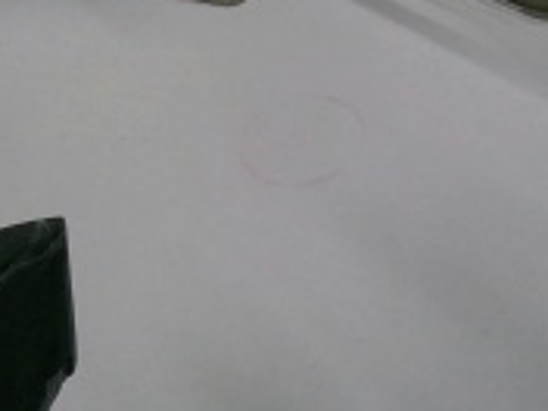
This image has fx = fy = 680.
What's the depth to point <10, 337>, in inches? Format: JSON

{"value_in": 3}

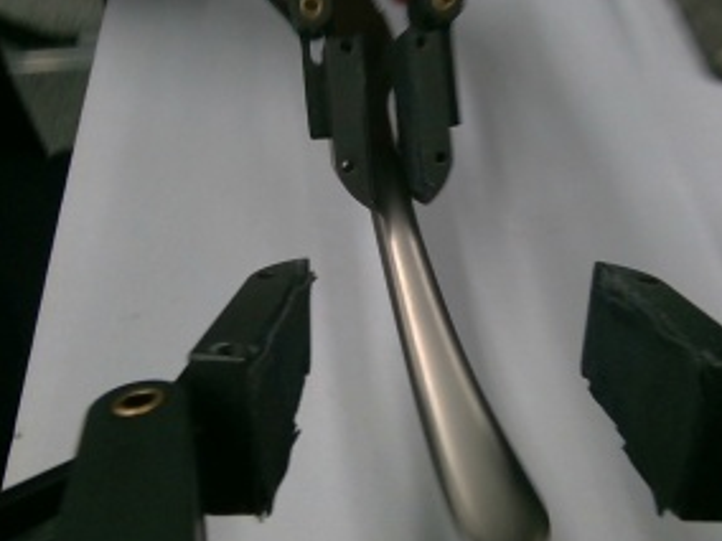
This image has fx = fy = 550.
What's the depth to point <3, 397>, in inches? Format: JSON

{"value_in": 9}

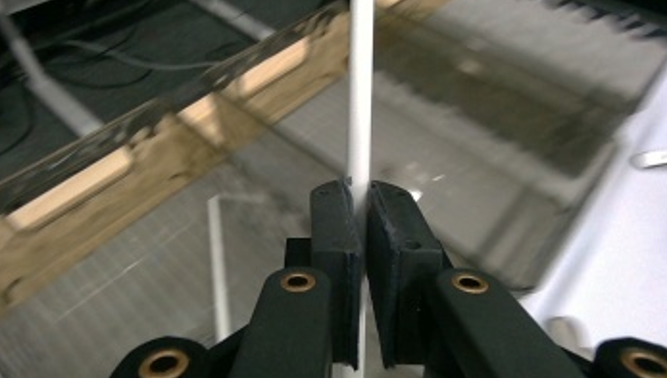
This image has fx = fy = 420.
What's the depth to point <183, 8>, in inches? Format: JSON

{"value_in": 70}

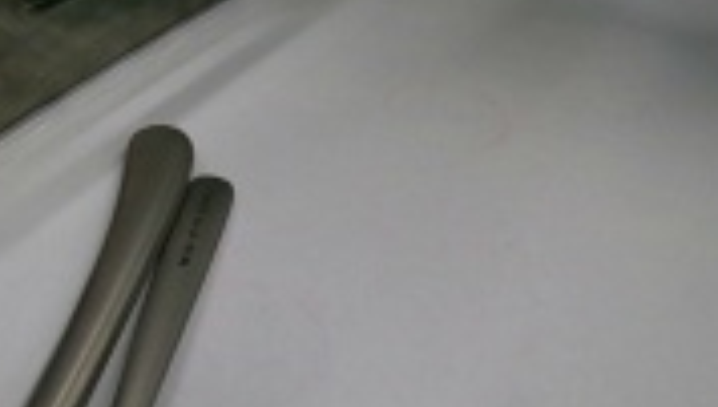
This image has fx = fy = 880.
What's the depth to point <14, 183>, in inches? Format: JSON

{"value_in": 9}

